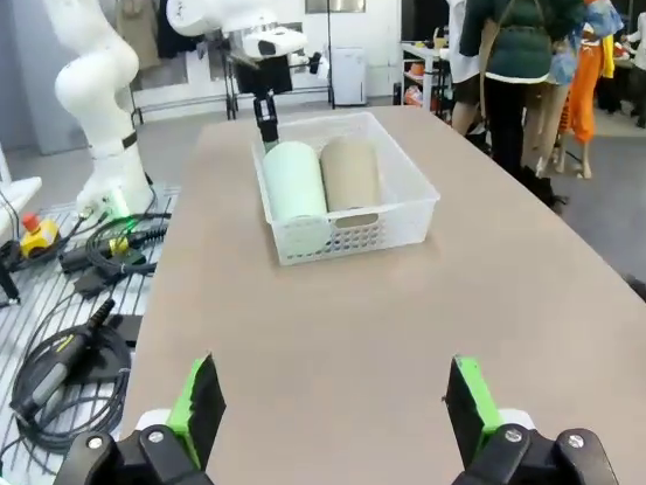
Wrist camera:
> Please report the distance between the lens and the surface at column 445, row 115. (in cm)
293.9 cm
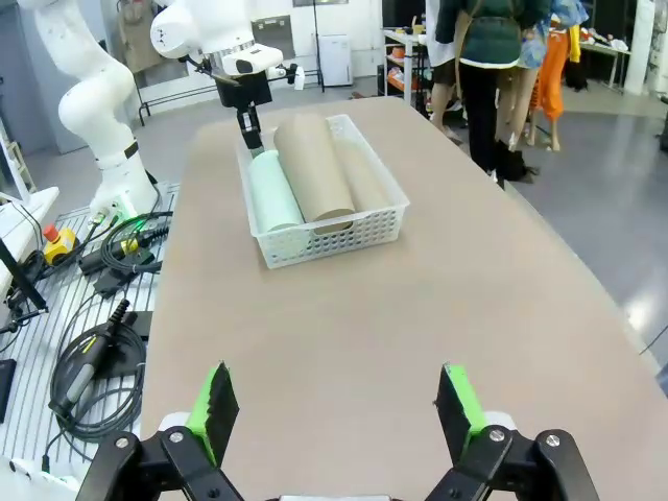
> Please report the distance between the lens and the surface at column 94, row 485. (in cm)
6.6 cm
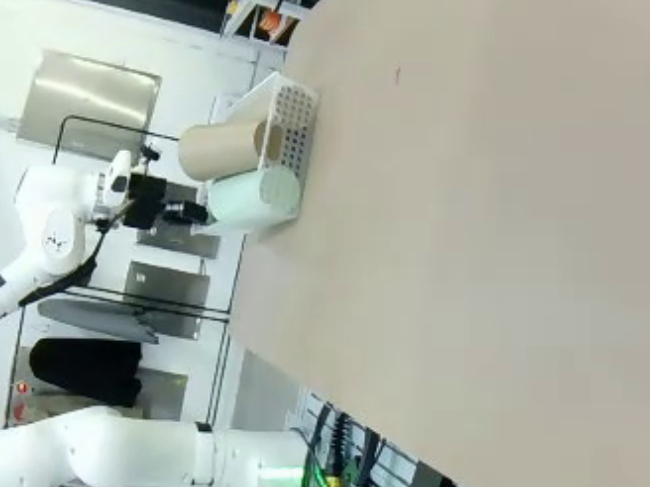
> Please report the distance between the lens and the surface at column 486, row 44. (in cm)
57.8 cm
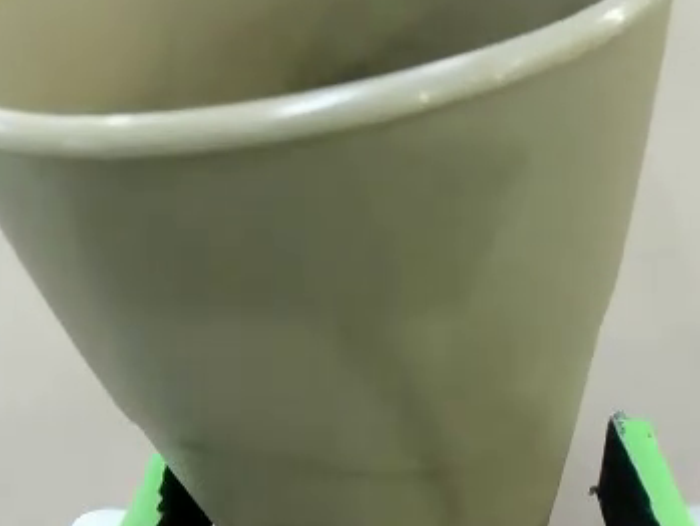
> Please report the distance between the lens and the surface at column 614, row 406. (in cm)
20.7 cm
